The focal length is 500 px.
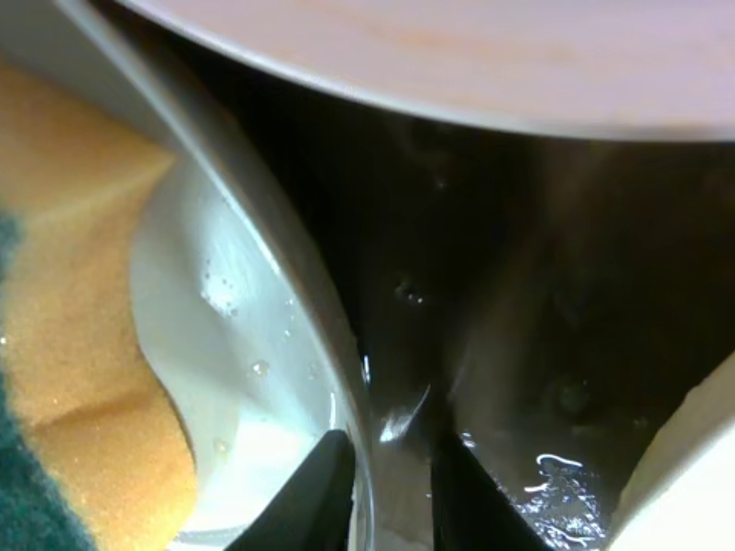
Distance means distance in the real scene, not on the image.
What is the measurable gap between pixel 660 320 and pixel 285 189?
6.1cm

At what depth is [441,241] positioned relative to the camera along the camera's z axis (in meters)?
0.077

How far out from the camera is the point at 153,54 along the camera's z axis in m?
0.071

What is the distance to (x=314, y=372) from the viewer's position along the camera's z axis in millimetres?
97

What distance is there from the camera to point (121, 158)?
0.263ft

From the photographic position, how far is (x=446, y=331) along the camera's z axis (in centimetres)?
8.4

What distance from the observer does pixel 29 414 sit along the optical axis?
92 mm

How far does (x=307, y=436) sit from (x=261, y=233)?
0.048 metres

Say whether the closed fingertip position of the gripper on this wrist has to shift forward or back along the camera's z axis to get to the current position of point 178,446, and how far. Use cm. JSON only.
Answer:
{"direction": "forward", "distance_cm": 2.3}

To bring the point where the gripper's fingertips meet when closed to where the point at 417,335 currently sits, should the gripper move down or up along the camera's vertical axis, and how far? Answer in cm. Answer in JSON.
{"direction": "up", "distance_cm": 2.4}

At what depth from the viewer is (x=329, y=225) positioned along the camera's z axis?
0.081m

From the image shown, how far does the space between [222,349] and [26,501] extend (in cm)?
4.6

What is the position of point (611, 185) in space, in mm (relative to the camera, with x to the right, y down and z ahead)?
(32, -12, 64)

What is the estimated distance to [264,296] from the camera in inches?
3.61

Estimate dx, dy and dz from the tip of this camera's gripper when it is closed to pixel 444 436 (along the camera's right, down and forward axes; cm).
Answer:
(1.0, -0.6, -0.8)

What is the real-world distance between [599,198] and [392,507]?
0.264 ft

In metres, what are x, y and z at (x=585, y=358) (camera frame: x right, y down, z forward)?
(0.035, 0.013, 0.078)

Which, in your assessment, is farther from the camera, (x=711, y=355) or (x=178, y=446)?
(x=178, y=446)

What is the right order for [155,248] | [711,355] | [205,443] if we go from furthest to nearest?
[205,443], [155,248], [711,355]

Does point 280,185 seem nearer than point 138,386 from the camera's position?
Yes

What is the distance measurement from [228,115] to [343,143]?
0.019 meters

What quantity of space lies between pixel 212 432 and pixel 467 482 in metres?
0.067

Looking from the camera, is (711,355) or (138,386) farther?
(138,386)

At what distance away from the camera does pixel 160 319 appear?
0.101m

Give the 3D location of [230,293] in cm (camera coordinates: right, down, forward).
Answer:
(-2.5, 0.3, 9.4)

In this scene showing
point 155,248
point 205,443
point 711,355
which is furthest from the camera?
point 205,443

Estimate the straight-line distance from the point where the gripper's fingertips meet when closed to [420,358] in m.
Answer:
0.021
